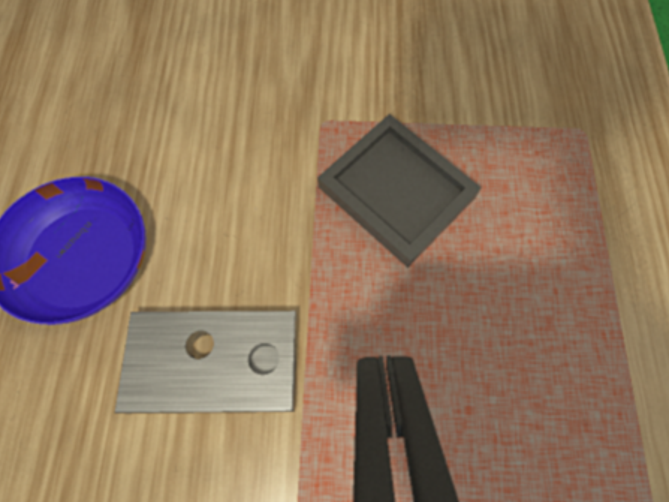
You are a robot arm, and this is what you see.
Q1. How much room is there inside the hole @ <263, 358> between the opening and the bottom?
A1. about 1 cm

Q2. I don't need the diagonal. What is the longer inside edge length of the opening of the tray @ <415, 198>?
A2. about 7 cm

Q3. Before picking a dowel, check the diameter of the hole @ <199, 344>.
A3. about 2 cm

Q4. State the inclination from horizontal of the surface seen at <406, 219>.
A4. about 0 degrees

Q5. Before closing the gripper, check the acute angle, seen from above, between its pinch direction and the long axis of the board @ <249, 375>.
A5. about 1 degree

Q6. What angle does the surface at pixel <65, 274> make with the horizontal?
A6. about 0 degrees

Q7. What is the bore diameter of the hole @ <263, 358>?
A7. about 2 cm

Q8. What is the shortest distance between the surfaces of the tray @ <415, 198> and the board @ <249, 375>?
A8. about 8 cm

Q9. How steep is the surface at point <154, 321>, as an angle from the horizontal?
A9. about 0 degrees

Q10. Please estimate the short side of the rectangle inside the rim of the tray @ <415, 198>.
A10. about 6 cm

